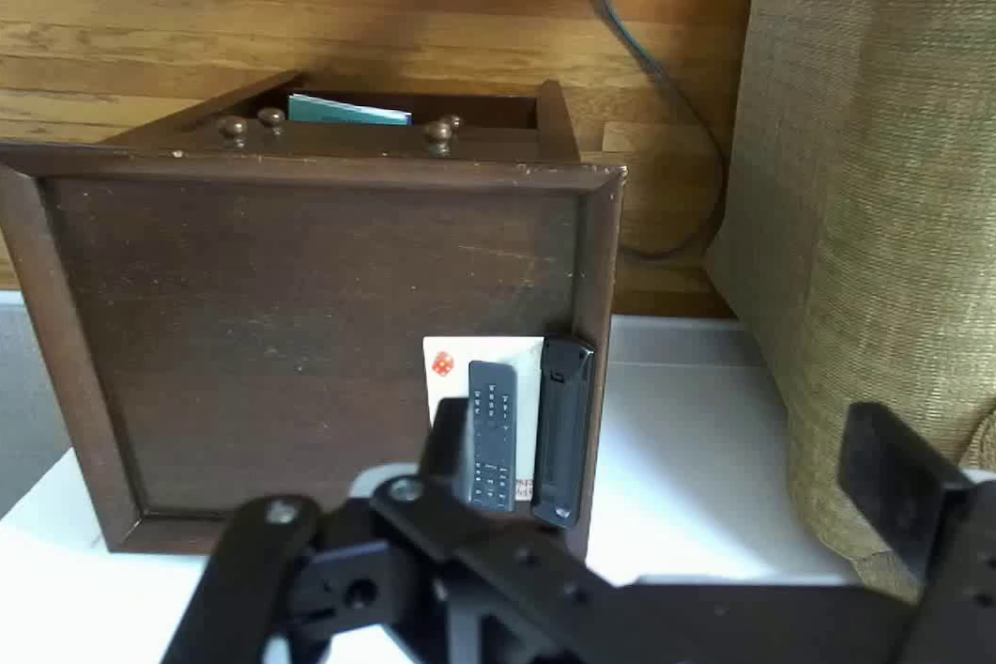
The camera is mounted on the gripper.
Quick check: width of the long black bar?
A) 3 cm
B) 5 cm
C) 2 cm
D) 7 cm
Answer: B
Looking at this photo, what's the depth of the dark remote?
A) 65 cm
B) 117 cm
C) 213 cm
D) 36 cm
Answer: A
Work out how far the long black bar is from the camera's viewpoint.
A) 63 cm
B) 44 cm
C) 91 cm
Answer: A
